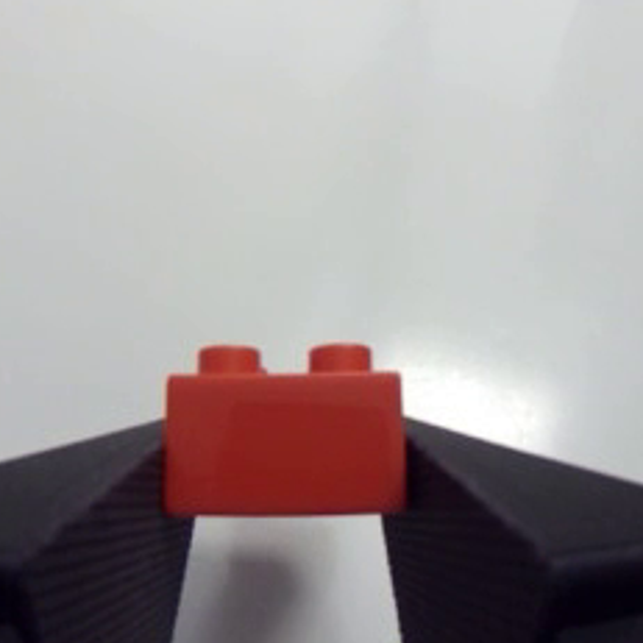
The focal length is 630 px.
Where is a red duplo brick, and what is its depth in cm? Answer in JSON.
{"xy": [285, 435], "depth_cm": 8.6}
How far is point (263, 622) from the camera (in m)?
0.133
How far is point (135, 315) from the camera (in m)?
0.200
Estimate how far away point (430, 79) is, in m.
0.325
